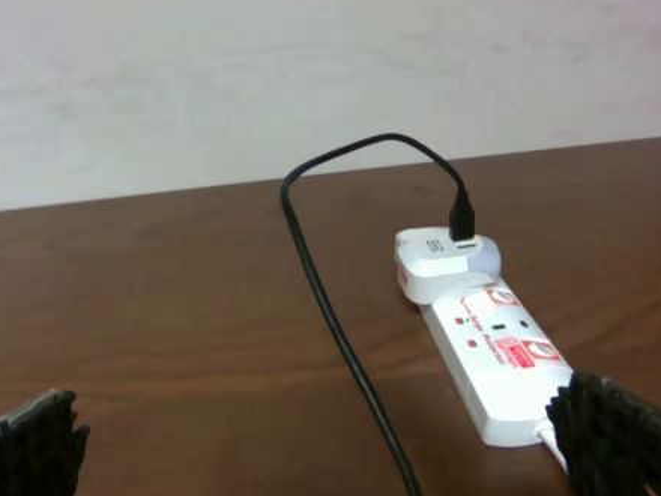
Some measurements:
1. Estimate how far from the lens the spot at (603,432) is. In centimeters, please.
Close to 7.8 cm.
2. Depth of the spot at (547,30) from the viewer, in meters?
Looks like 0.570 m.
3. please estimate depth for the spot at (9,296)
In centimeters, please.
Looks like 43.1 cm.
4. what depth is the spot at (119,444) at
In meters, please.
The depth is 0.289 m.
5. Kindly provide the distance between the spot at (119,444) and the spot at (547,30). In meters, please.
0.597 m or so.
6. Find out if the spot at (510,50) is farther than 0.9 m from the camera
No.
